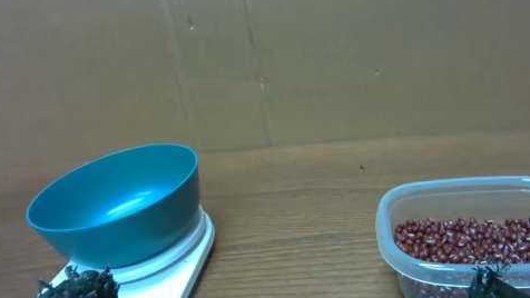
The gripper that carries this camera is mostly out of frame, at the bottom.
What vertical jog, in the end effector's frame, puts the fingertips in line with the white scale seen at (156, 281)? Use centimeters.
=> down 17.7 cm
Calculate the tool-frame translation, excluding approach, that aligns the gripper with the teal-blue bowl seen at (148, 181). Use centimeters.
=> left 18.0 cm, down 13.8 cm
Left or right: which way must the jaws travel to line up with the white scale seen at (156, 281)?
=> left
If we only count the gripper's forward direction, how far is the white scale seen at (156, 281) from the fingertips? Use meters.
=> roughly 0.190 m
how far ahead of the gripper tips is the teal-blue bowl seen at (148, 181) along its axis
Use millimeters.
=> roughly 318 mm
